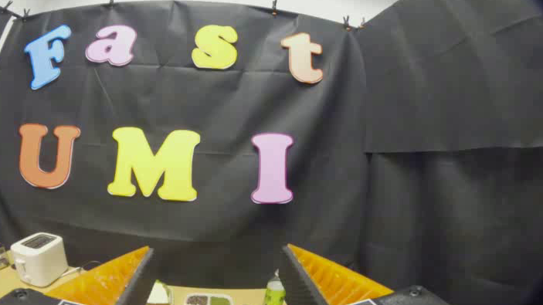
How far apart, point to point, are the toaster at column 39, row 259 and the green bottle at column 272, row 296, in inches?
28.5 inches
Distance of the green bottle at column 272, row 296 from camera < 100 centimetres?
yes
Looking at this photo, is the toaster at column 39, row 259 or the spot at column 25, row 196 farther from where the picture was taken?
the spot at column 25, row 196
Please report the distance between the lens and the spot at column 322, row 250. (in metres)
0.995 metres
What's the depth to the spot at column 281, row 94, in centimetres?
101.9 centimetres
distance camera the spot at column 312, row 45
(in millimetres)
1087 millimetres
